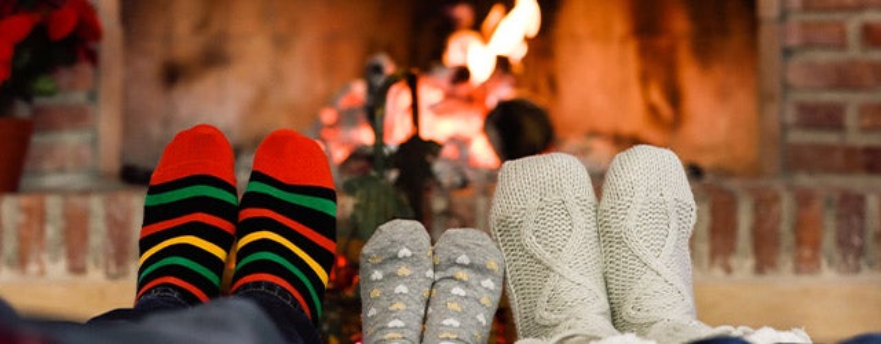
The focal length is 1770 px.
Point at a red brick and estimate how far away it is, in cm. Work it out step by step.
Location: (722, 226)
Opposite edges: (719, 186), (724, 271)
Span in pixels = √((724 - 719)² + (271 - 186)²) = 85 px
Actual span ≈ 10.6 cm
Depth = focal length × actual span / span in pixels = 1770 × 10.6 / 85 = 220.7 cm
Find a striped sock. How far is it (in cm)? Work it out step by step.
Location: (288, 220)
Opposite edges: (288, 130), (313, 321)
Span in pixels = √((313 - 288)² + (321 - 130)²) = 193 px
Actual span ≈ 20.7 cm
Depth = focal length × actual span / span in pixels = 1770 × 20.7 / 193 = 189.8 cm
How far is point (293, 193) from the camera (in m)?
1.94
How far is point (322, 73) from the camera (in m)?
2.51
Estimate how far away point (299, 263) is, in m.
1.82
